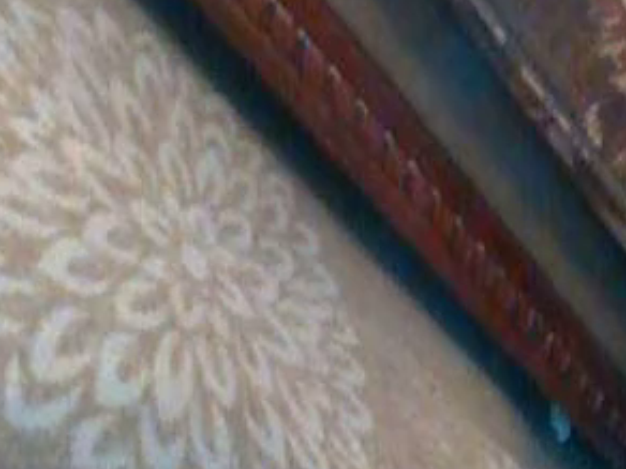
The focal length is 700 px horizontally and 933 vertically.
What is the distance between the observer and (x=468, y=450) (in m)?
0.818

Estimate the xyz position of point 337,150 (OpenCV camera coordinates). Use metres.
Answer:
(0.027, -0.064, 0.733)

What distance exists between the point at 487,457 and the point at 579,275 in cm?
20.3

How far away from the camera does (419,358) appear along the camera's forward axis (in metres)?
0.829

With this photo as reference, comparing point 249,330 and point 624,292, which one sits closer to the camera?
point 249,330

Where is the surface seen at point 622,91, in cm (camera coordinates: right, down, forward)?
(28.1, -9.7, 62.7)

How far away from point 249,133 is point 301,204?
3.20 inches

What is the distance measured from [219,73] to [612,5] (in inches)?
15.98

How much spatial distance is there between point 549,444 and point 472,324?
0.609 feet

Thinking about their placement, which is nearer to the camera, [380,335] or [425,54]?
[425,54]

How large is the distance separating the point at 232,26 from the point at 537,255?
15.86 inches

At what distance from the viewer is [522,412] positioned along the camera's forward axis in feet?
3.269

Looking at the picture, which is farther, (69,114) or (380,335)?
(380,335)

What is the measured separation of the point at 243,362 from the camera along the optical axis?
58.5cm

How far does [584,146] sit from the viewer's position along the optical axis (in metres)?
0.647

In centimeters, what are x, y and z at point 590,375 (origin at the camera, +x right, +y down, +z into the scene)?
(36.7, 14.0, 89.5)

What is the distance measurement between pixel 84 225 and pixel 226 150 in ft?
0.718

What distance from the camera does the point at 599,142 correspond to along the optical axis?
0.645 metres

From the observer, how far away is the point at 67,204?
1.715 ft

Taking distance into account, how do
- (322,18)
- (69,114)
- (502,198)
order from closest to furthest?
(69,114)
(322,18)
(502,198)

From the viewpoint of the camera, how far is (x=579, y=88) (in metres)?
0.624

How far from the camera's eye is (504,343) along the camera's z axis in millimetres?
847

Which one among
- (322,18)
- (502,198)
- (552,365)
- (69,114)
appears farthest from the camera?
(552,365)
